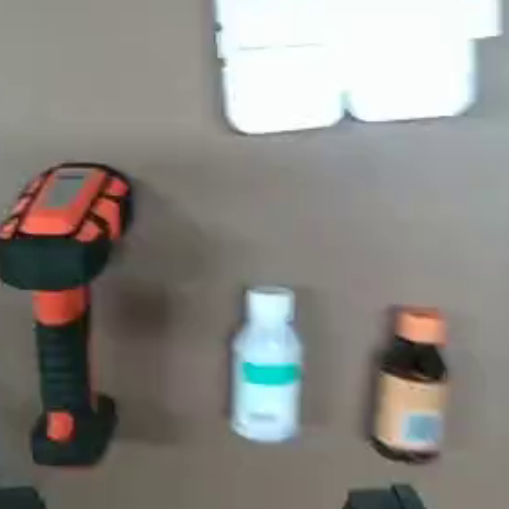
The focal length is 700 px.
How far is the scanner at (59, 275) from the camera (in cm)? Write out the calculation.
True size ≈ 19.9 cm
Opposite edges: (44, 465), (68, 163)
Size in pixels = √((68 − 44)² + (465 − 163)²) = 303 px
Depth = focal length × true size ÷ size in pixels = 700 × 19.9 ÷ 303 = 46.0 cm
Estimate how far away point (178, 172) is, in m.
0.478
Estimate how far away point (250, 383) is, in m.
0.464
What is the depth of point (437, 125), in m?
0.454
